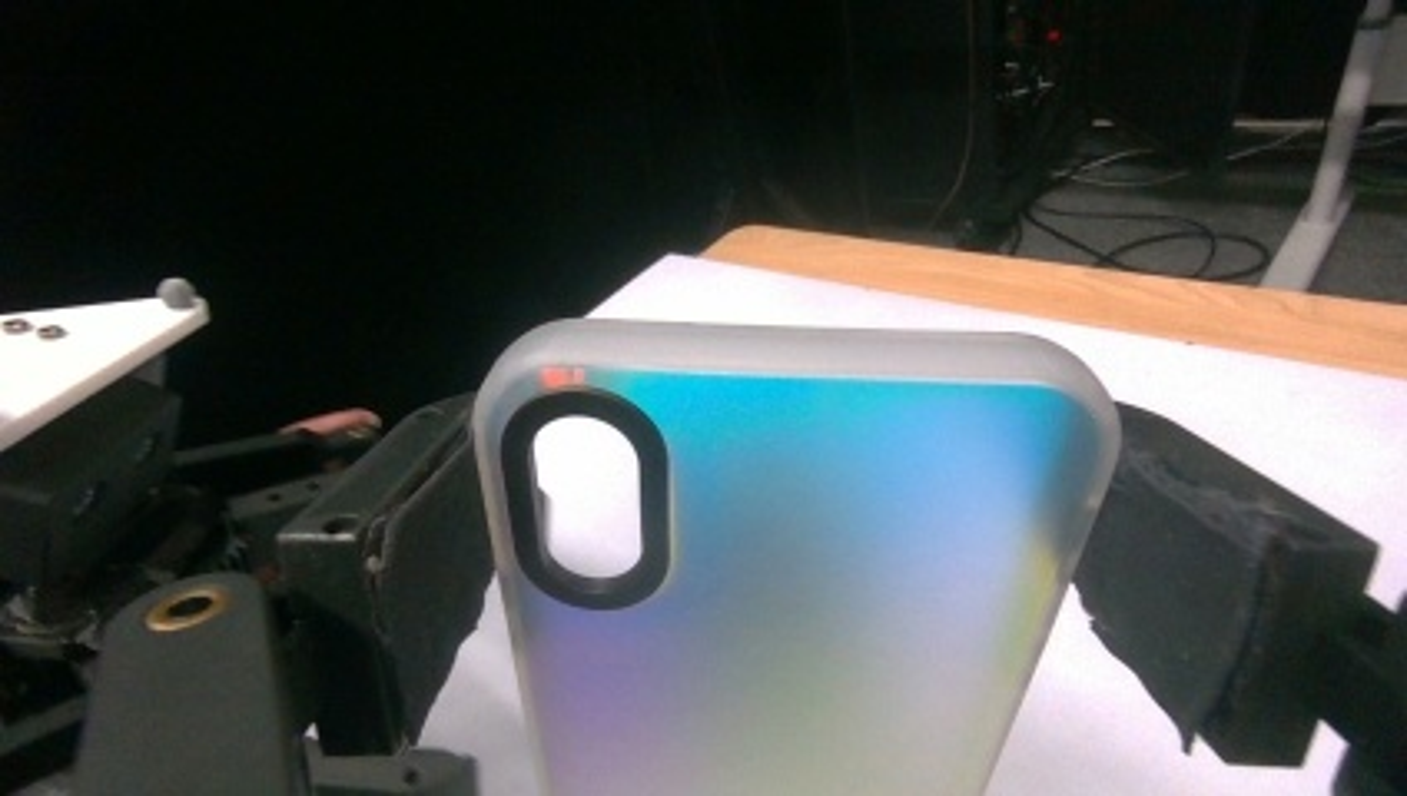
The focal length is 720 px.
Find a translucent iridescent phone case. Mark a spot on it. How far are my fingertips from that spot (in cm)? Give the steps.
Where the fingertips would meet: pixel (758, 438), depth ≈ 11.2 cm
Translucent iridescent phone case: pixel (798, 658), depth ≈ 8.4 cm
Ahead = object depth - fingertip depth = 8.4 - 11.2 = -2.8 cm
Right of the fingertips ≈ 0.2 cm
Down from the fingertips ≈ 2.4 cm
Total distance = sqrt(ahead^2 + right^2 + down^2) = sqrt((-2.8)^2 + 0.2^2 + 2.4^2) = 3.7 cm
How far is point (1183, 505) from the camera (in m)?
0.071
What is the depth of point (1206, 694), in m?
0.070
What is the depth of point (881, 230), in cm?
164.3
